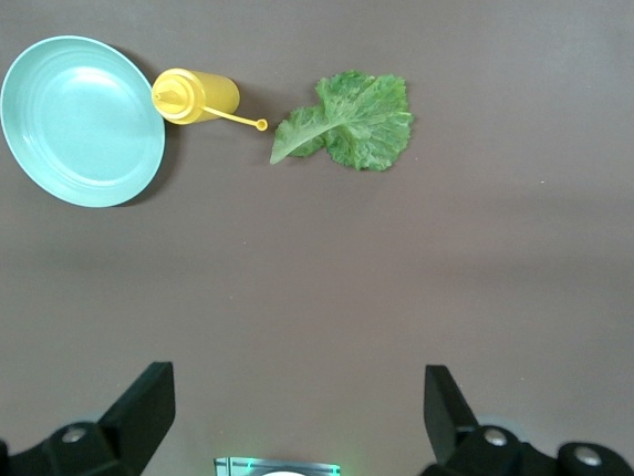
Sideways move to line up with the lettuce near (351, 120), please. The lateral offset of the lettuce near (351, 120) from the gripper fingertips is 37 mm right.
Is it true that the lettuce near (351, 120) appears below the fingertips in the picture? No.
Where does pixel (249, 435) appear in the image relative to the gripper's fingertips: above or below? In the image, pixel (249, 435) is below the gripper's fingertips.
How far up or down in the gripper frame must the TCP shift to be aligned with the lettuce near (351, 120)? The TCP, moving up or down in the gripper frame to center on the lettuce near (351, 120), needs to go 134 mm up.
